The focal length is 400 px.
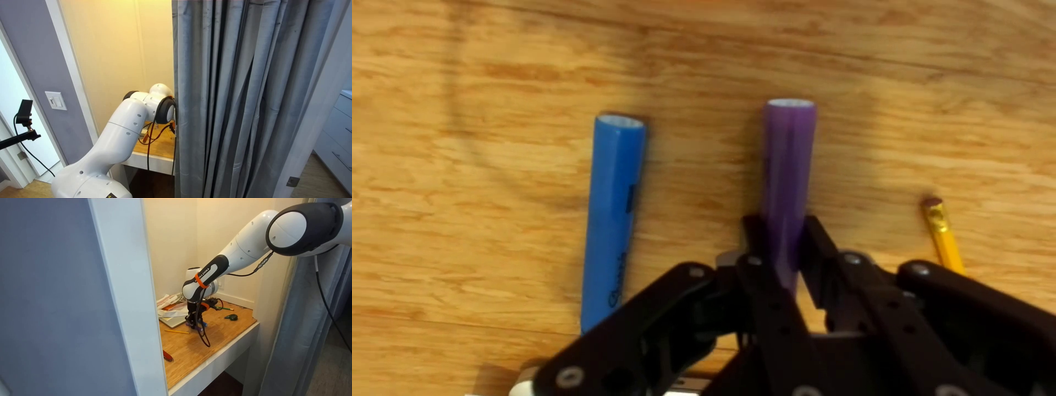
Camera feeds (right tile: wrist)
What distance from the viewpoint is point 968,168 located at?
16.3 centimetres

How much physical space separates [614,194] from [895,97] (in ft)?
0.36

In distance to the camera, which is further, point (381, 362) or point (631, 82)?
point (381, 362)

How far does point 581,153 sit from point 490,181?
39 millimetres

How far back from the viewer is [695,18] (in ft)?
0.46

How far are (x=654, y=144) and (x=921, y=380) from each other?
11.7 cm

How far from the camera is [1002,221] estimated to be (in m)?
0.17

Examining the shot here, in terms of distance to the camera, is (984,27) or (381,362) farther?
(381,362)

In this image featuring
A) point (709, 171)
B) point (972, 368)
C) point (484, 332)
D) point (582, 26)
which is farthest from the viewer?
point (484, 332)

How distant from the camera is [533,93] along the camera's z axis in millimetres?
149

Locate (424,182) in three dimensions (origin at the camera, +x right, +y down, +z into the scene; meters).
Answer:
(-0.113, -0.007, 0.161)

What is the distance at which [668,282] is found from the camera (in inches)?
4.55

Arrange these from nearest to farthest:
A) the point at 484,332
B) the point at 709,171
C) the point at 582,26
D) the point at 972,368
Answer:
the point at 972,368 < the point at 582,26 < the point at 709,171 < the point at 484,332

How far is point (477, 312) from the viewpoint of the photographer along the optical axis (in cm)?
18.5

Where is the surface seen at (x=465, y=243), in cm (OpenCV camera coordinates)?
(-10.2, 1.8, 17.2)

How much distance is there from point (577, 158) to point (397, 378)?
150mm

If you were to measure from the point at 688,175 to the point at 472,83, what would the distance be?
8.6 cm

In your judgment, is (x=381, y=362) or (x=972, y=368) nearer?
(x=972, y=368)

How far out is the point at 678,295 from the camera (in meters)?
0.11

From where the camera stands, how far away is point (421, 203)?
0.540ft

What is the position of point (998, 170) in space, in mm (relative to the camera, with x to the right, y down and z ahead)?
(118, -13, 163)

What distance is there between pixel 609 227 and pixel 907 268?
103 millimetres

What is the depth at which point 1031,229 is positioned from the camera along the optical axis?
0.17 metres
